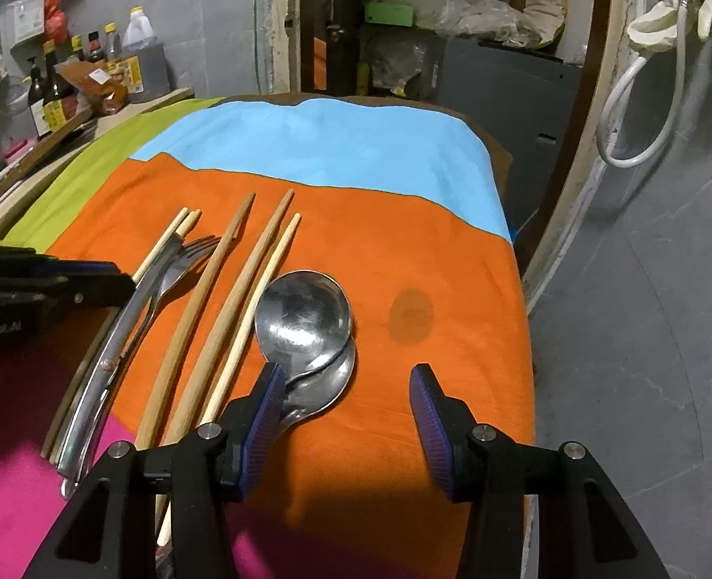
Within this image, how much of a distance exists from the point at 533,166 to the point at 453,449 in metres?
1.149

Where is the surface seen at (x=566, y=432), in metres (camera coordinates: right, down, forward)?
(0.563, 0.379, 0.647)

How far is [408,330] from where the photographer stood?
0.474 ft

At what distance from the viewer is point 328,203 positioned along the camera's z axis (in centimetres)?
20.3

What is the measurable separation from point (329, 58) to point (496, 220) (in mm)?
1318

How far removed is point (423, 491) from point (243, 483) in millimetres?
67

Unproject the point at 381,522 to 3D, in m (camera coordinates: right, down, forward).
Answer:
(0.009, 0.080, 0.088)

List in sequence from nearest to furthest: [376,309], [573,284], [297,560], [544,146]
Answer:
[297,560] → [376,309] → [573,284] → [544,146]

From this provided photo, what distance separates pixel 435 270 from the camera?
16.7 cm

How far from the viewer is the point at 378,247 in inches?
6.97

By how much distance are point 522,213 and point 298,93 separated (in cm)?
98.1

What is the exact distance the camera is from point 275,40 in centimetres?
49.9

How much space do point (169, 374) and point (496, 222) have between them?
21.4 cm

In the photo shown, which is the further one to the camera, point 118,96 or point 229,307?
point 118,96

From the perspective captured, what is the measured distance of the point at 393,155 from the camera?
24.2 centimetres

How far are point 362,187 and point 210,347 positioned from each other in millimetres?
146

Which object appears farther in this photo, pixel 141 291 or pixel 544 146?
pixel 544 146

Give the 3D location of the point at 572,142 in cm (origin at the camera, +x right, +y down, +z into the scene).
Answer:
(53.4, -35.6, 58.4)

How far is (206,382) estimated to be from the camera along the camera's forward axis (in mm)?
119

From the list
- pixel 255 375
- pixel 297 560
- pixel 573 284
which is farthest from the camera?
pixel 573 284

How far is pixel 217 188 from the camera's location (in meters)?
0.219

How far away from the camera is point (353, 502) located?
0.304 feet

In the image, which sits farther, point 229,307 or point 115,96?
point 115,96
